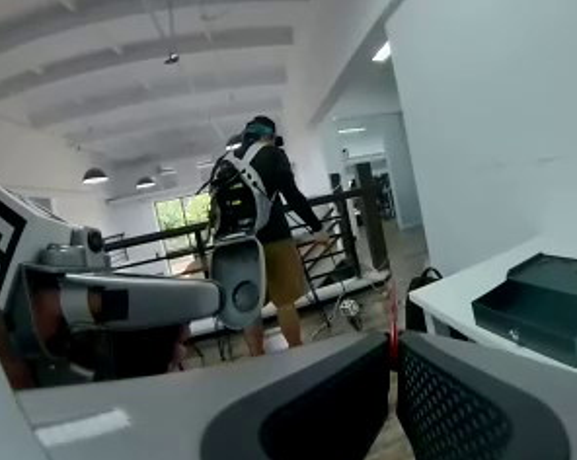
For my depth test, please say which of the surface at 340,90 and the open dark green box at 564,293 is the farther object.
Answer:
the surface at 340,90
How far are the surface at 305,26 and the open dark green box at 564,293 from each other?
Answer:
4.16 m
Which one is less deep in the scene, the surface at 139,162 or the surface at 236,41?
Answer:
the surface at 236,41
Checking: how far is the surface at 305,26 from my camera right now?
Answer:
3.42 m
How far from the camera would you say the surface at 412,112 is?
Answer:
1.50 m
